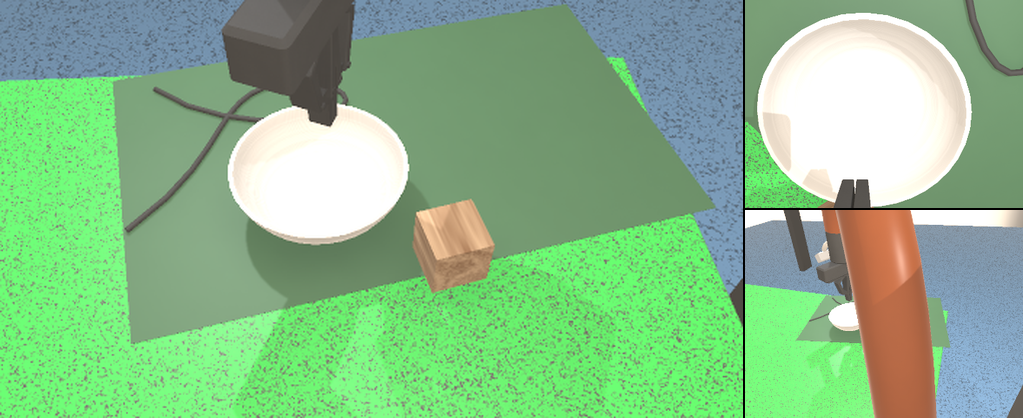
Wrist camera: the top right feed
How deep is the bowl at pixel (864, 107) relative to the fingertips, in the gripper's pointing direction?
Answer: around 0.093 metres
